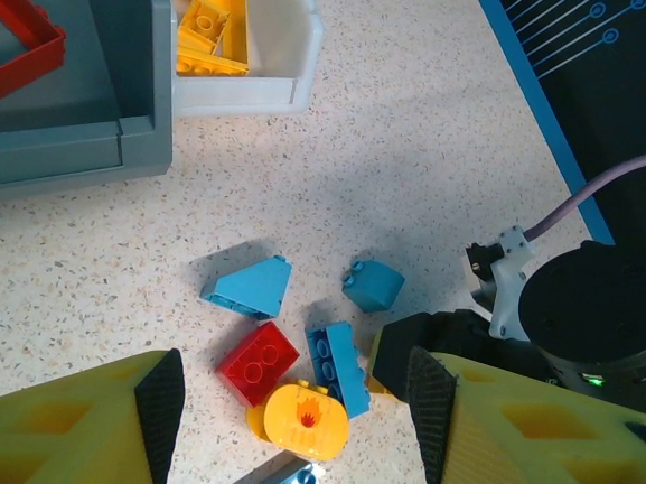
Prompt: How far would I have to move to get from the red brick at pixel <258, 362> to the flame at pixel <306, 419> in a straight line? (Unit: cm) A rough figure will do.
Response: 5 cm

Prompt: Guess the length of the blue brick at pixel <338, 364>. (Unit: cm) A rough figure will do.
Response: 6 cm

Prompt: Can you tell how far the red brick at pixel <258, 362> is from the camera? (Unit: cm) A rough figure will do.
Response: 29 cm

